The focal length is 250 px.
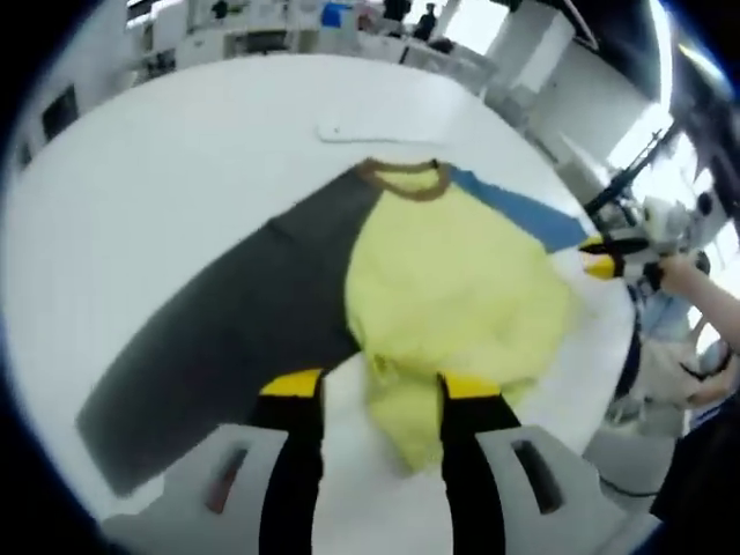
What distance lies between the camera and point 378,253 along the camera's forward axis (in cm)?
23.6

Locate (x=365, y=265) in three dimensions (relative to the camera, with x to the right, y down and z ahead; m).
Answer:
(-0.012, -0.004, 0.225)

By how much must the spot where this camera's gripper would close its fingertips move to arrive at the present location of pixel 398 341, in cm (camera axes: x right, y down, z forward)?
(1.8, 0.8, 6.9)

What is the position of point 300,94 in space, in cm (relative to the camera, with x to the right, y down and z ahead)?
(-15.7, -34.7, 37.5)

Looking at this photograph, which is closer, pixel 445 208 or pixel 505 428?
pixel 505 428

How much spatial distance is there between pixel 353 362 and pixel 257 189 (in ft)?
0.670

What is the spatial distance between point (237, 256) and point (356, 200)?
0.138 metres

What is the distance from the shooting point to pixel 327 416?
0.514 ft

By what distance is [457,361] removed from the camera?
0.667ft

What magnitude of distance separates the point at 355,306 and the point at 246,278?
9.6 centimetres

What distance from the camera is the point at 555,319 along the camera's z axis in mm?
274

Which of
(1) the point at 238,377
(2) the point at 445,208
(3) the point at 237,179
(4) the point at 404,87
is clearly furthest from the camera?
(4) the point at 404,87

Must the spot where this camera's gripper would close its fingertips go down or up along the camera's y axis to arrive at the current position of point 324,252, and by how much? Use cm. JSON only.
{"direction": "up", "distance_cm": 6.7}

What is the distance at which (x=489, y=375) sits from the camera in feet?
0.675

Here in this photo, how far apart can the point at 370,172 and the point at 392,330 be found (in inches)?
7.58

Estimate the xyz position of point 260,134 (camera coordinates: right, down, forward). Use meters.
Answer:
(-0.170, -0.194, 0.283)

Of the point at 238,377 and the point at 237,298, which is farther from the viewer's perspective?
the point at 237,298

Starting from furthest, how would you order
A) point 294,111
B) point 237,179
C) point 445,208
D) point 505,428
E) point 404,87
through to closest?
point 404,87, point 294,111, point 445,208, point 237,179, point 505,428

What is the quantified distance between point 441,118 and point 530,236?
349 mm

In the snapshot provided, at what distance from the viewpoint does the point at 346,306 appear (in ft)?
0.660

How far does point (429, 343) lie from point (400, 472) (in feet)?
0.379

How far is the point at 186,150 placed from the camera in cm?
23.3

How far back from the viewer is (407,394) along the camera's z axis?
176 millimetres

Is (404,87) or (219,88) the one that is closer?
(219,88)

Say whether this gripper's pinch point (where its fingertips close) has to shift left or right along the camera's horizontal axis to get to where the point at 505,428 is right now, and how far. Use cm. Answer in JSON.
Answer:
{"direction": "right", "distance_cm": 4.6}

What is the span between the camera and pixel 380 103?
0.434 meters

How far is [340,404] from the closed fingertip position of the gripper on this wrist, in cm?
7.0
